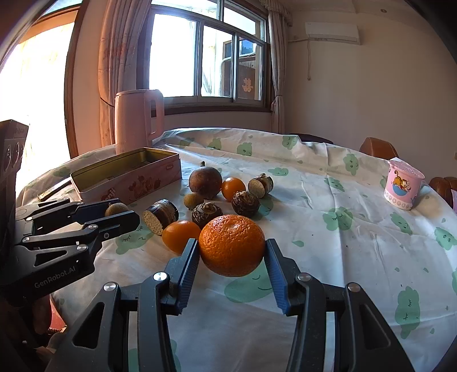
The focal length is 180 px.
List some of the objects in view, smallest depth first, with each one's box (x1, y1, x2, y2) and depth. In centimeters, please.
1. pink rectangular tin box: [70, 148, 182, 205]; 23.3 cm
2. pink plastic pitcher: [115, 90, 164, 155]; 46.5 cm

